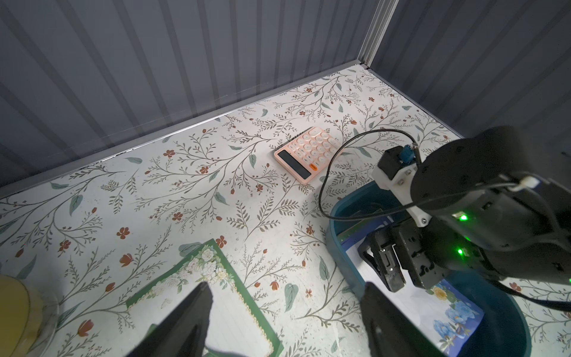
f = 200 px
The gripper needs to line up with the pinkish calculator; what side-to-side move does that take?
right by 0.038 meters

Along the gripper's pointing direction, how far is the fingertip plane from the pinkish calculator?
0.309 meters

